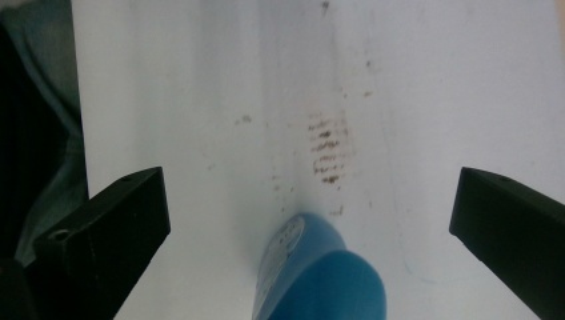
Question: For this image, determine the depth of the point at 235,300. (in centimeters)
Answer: 28.2 cm or so.

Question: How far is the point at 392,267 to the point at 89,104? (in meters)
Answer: It comes to 0.343 m.

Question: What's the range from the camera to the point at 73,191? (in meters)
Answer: Looks like 0.379 m.

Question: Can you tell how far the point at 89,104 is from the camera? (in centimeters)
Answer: Around 28.8 cm.

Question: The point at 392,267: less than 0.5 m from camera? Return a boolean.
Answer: True

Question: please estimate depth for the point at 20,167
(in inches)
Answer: I'd estimate 13.8 in.

